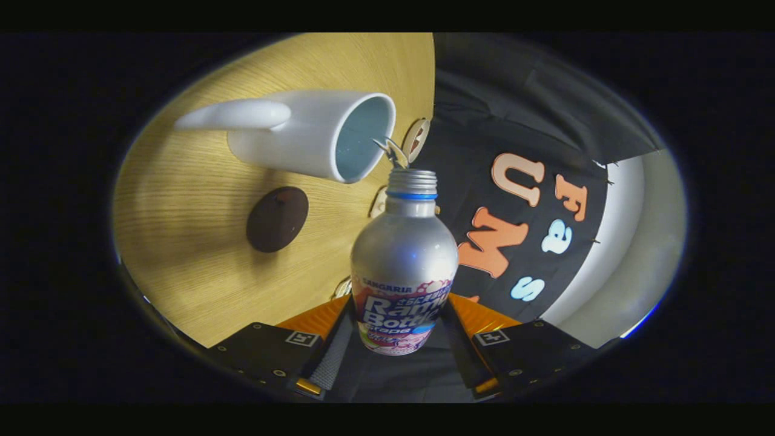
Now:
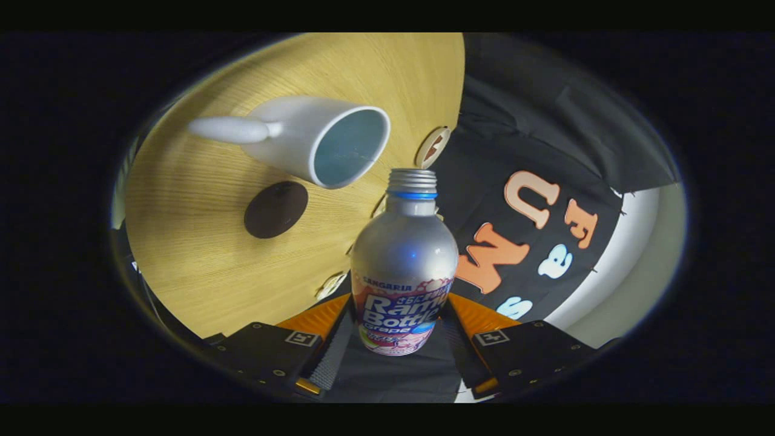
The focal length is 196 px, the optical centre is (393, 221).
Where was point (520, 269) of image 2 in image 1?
[524, 249]
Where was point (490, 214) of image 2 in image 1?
[483, 197]
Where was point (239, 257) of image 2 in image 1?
[247, 277]
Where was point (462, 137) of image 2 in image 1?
[440, 127]
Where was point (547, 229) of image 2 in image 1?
[540, 206]
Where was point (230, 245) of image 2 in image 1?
[237, 265]
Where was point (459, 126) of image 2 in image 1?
[435, 116]
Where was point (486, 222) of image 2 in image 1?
[481, 207]
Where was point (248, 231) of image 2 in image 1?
[253, 246]
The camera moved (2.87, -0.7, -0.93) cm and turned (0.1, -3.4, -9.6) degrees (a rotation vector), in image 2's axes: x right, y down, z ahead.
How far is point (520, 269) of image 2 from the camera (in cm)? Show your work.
Match in image 1: (524, 249)
Lens distortion: too large to triangulate
Depth ~ 74.7 cm
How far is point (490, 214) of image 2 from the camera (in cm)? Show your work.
Match in image 1: (483, 197)
Lens distortion: too large to triangulate
Depth ~ 77.1 cm
